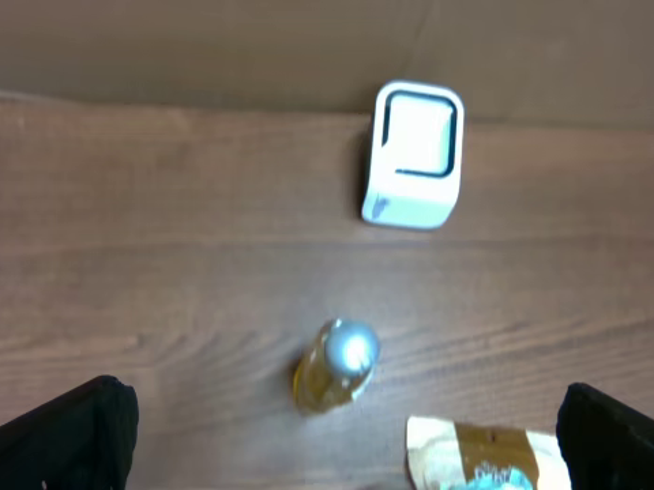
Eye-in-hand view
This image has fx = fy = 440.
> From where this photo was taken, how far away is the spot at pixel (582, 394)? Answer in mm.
86
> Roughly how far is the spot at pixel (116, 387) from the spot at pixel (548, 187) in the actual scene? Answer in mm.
533
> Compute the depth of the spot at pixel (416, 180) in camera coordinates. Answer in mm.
419
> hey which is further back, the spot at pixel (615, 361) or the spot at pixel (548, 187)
spot at pixel (548, 187)
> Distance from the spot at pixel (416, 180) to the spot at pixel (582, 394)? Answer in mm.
347
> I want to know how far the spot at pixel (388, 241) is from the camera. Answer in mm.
462
